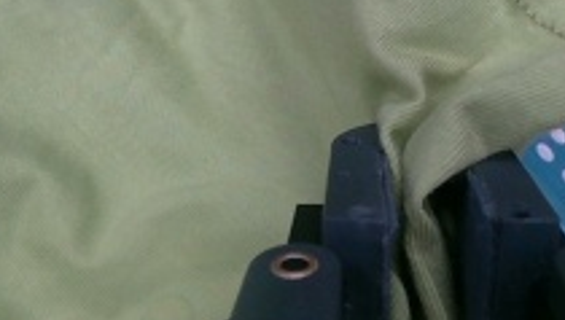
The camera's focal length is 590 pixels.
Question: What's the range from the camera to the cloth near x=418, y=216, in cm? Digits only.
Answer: 8.5

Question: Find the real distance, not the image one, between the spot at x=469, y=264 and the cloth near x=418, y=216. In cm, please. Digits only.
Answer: 1.0

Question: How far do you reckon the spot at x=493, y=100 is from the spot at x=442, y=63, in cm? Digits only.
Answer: 1.1

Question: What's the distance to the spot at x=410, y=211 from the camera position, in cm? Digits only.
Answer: 8.5

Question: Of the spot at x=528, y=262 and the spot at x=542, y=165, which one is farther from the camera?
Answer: spot at x=542, y=165

